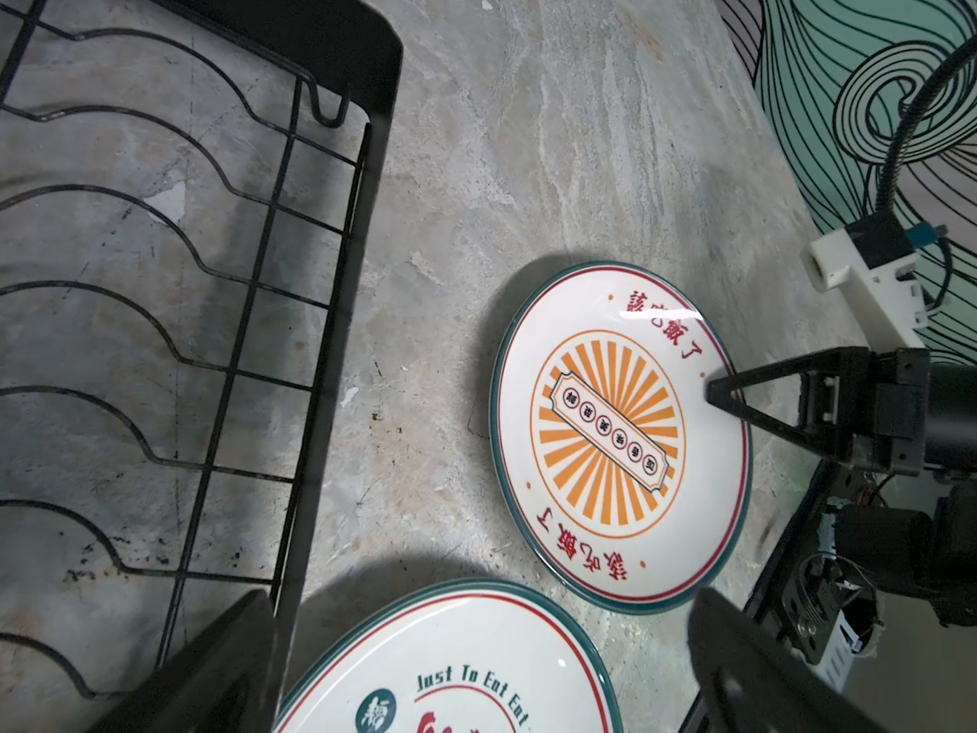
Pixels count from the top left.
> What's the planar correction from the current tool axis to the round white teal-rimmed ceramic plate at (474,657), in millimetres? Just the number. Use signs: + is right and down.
-3, 136
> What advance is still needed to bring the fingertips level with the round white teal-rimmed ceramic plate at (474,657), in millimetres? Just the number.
67
